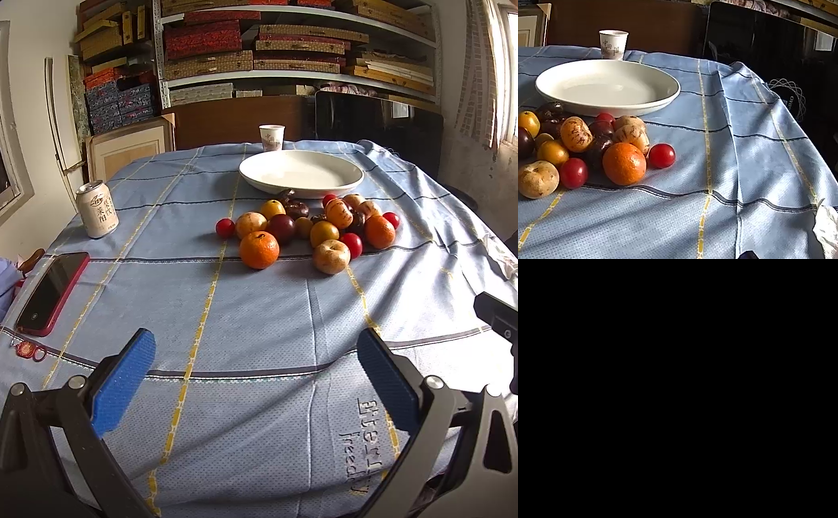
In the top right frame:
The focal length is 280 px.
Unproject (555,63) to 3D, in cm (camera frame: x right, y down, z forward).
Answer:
(-30.2, -18.0, 65.9)

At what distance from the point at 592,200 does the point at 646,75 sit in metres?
0.367

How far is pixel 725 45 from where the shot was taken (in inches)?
55.34

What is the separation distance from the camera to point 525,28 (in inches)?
52.59

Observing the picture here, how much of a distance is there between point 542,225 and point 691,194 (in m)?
0.155

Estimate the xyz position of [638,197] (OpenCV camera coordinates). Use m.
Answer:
(-0.040, 0.070, 0.281)

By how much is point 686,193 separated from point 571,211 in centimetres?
12.4

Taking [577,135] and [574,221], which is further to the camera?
[577,135]

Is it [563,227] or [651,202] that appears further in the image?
[651,202]

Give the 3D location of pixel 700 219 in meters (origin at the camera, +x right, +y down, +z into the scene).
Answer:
(0.024, 0.088, 0.269)

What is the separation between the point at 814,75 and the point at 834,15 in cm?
42.1

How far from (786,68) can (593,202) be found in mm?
1417

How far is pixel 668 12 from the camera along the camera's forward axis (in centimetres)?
141.8

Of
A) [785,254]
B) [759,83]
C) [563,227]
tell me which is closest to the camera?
[563,227]

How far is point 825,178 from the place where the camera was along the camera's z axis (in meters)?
0.363

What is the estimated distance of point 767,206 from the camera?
0.992 feet

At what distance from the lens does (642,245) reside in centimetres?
22.4

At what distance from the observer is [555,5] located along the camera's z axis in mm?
1373

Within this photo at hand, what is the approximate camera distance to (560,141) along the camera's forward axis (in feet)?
0.968

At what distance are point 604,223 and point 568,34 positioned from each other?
1456 mm

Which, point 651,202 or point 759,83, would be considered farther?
point 759,83

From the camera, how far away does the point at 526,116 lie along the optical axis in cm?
32.9

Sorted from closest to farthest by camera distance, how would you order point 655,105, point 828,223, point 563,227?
point 563,227, point 828,223, point 655,105
